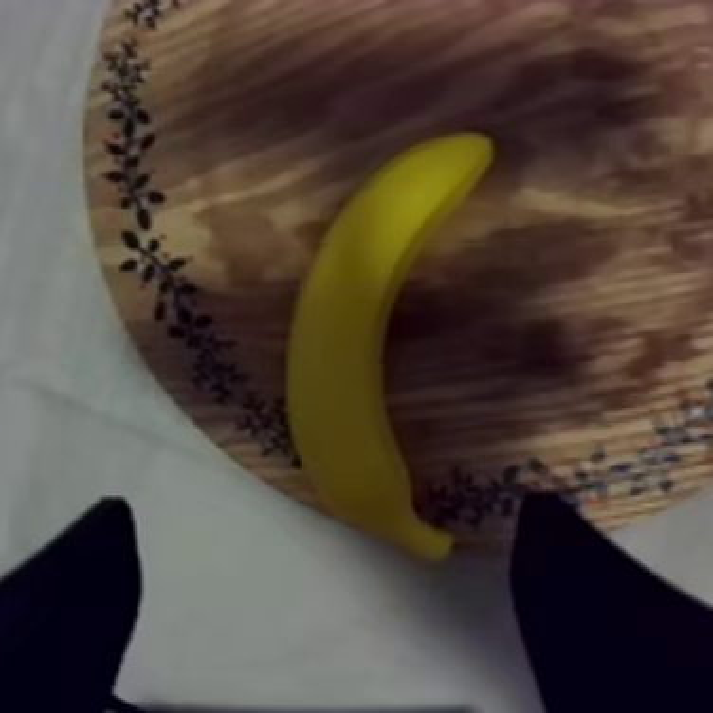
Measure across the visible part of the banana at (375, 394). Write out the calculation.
True size ≈ 12.8 cm
Opposite edges: (361, 528), (401, 155)
Size in the image = √((401 − 361)² + (528 − 155)²) = 375 px
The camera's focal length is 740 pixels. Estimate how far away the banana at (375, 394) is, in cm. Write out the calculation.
Depth = focal length × true size / size in the image = 740 × 12.8 / 375 = 25.3 cm
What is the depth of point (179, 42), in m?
0.26
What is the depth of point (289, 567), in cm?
29.6
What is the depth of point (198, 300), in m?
0.28
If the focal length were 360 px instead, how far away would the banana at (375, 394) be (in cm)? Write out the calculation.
Depth = focal length × true size / size in the image = 360 × 12.8 / 375 = 12.3 cm
